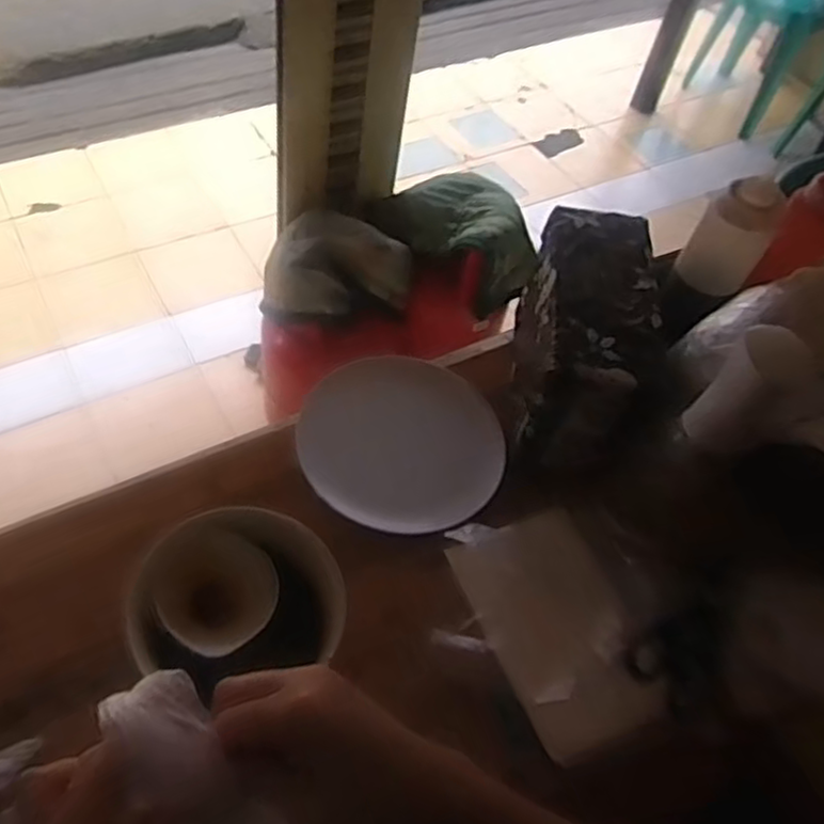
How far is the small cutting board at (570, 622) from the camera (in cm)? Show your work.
Edge pixels: (522, 520), (630, 736)
Real size ≈ 22.1 cm
Size in pixels = √((630 − 522)² + (736 − 520)²) = 241 px
Focal length ≈ 720 px
Depth = focal length × real size / size in pixels = 720 × 22.1 / 241 = 66.0 cm
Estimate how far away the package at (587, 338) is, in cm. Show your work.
Edge pixels: (587, 208), (579, 467)
Real size ≈ 27.1 cm
Size in pixels = √((587 − 579)² + (467 − 208)²) = 259 px
Depth = focal length × real size / size in pixels = 720 × 27.1 / 259 = 75.3 cm
